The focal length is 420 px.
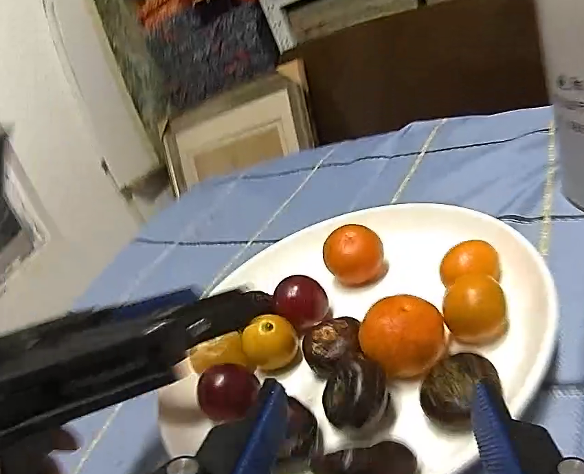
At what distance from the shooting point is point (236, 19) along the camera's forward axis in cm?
129.6

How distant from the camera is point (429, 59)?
0.999 meters

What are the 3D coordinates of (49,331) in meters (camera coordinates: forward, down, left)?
(0.181, 0.041, 0.122)

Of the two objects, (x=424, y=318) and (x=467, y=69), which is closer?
(x=424, y=318)

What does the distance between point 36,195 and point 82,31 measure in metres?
0.602

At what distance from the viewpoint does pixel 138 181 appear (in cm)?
152.6

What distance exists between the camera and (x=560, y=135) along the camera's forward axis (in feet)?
0.925

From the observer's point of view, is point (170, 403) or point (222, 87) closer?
point (170, 403)

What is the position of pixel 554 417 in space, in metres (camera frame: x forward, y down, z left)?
(0.163, 0.088, -0.126)

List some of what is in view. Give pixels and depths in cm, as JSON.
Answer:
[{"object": "white plate", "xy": [523, 253], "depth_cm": 22.6}]

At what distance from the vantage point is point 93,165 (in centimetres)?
139.2

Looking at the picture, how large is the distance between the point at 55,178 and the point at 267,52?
2.688ft

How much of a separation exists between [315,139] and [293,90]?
0.164m

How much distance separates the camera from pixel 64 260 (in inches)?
51.54

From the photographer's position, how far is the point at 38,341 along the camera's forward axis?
158 mm

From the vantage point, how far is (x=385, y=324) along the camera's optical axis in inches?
8.30

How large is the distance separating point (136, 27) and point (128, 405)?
1591 millimetres

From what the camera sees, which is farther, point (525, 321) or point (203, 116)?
point (203, 116)
